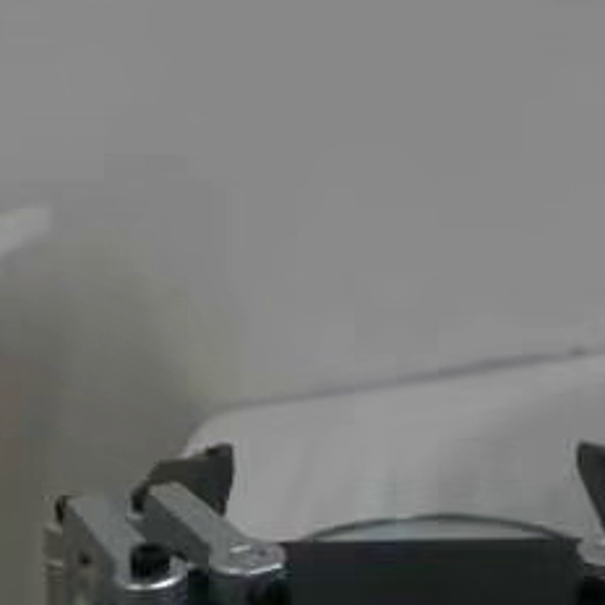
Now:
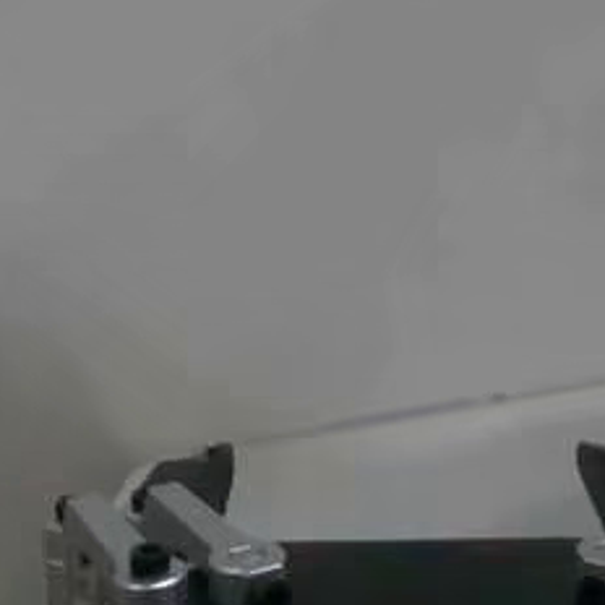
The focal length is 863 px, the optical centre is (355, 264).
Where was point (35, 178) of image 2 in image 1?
[106, 122]
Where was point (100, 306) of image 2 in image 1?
[171, 252]
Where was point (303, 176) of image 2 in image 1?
[377, 117]
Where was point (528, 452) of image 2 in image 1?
out of view
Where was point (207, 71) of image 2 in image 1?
[278, 10]
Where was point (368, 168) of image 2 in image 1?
[445, 109]
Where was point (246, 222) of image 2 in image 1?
[318, 166]
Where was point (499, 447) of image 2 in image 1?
[580, 398]
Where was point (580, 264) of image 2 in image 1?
out of view
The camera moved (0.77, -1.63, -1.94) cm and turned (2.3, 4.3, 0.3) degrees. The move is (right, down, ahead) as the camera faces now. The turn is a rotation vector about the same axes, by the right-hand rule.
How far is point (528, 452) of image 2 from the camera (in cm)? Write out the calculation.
In image 1: out of view, so can't triangulate
Estimated depth: about 63.4 cm
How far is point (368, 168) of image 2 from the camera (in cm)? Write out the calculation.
In image 1: (445, 109)
Lens distortion: small
Corrected for the turn = (445, 109) rotated by (-2.3, -4.3, -0.3) degrees = (379, 145)
Disparity in y = 145 - 168 = -23 px
Pixels from centre = 145 - 264 = -119 px
Depth = (focal length * move down - pixels from centre * move ahead) / disparity = (863 * (-1.63) - (-119) * (-1.94)) / (-23) = (-1406.69 - 230.86) / (-23) = -1637.55 / (-23) = 71.2 cm
